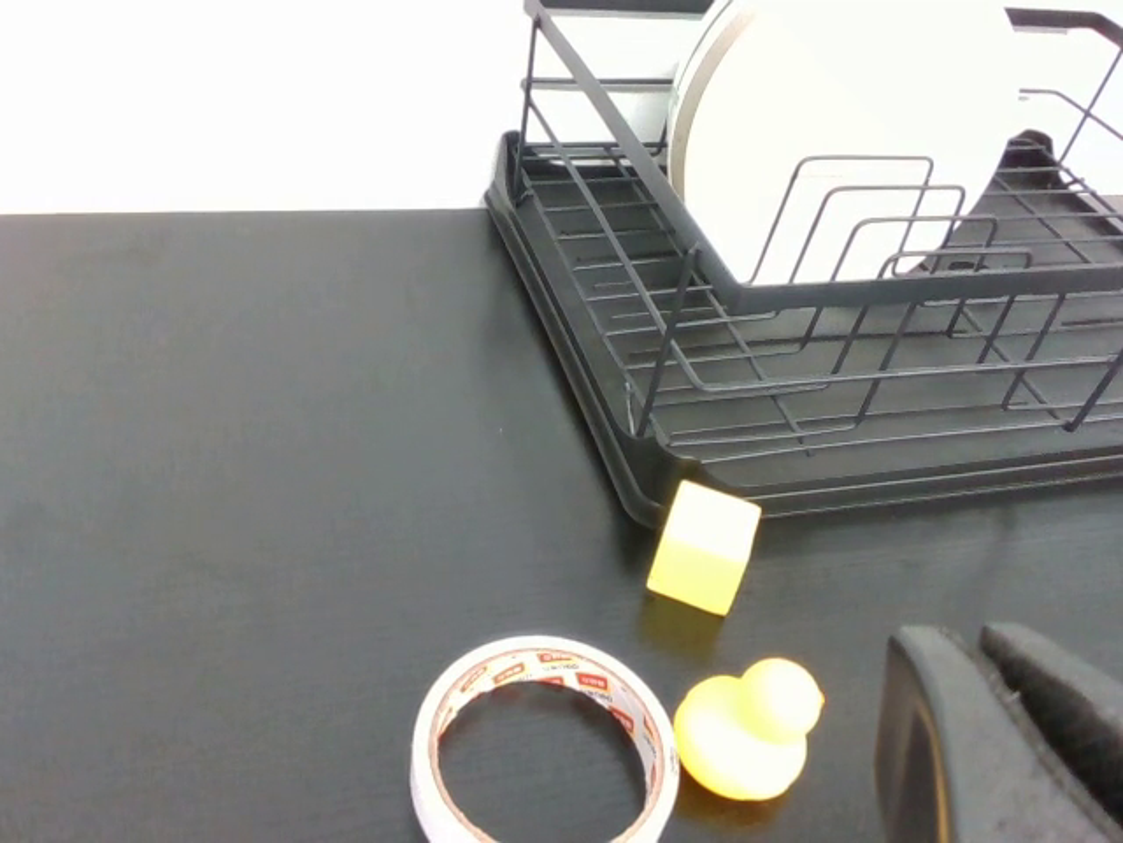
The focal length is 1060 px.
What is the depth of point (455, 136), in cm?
65.8
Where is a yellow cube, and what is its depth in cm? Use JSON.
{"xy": [706, 548], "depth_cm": 44.0}
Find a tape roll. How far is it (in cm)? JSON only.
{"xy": [543, 740], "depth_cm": 40.1}
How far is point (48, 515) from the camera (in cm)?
44.9
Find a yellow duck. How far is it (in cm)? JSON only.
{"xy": [746, 729], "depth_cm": 38.6}
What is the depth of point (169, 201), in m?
0.631
